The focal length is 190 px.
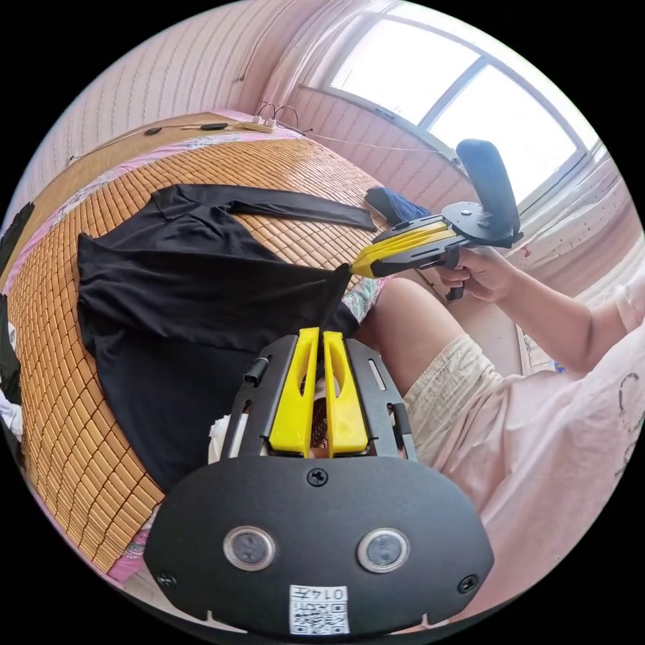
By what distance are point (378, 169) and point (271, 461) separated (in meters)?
1.79

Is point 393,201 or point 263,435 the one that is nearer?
point 263,435

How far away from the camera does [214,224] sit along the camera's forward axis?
1.040 ft

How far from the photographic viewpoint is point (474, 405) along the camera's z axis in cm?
24.0

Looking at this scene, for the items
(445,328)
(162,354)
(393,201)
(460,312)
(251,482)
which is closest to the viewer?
(251,482)

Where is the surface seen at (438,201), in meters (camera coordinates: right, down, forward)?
(0.853, -0.956, 1.080)

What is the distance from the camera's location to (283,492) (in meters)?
0.04

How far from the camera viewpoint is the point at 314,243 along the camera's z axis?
424 mm

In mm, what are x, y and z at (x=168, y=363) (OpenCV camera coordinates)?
(-229, 51, 217)

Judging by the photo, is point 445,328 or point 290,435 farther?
point 445,328

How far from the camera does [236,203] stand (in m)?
0.36

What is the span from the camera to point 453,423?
24.7 cm

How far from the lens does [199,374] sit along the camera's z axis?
233mm

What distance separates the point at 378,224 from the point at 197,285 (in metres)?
0.59

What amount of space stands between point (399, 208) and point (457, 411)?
26.41 inches

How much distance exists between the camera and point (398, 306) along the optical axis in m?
0.42

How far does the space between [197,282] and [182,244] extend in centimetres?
11.9

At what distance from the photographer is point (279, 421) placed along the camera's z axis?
0.07 metres

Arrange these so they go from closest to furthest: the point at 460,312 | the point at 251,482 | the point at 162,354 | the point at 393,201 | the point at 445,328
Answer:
the point at 251,482, the point at 162,354, the point at 445,328, the point at 393,201, the point at 460,312

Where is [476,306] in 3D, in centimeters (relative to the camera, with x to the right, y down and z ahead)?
(117.6, -17.7, 118.2)

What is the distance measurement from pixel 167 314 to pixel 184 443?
0.19 meters

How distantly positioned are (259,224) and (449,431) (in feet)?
1.83

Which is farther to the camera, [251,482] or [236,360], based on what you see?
[236,360]
